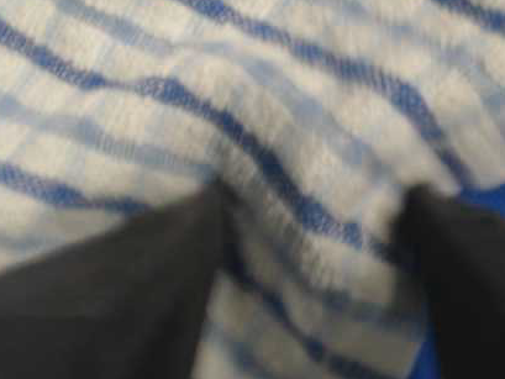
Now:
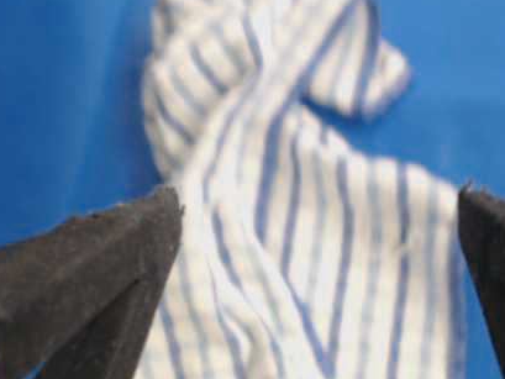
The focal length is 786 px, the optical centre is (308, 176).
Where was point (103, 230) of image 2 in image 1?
on the gripper
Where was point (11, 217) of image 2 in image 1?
out of view
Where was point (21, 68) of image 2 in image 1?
out of view
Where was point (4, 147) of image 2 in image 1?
out of view
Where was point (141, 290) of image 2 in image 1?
on the gripper
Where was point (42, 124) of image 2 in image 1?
out of view
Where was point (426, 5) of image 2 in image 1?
out of view
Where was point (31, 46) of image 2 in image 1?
out of view
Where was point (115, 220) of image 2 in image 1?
on the gripper
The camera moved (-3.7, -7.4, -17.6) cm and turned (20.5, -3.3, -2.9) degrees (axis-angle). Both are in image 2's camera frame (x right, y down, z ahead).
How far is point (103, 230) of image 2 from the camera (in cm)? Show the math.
Same point in image 1: it moves with the camera, so can't triangulate
Depth by eye ~ 13.2 cm
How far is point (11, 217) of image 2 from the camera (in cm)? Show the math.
Same point in image 1: out of view, so can't triangulate
Depth by eye ~ 39.0 cm
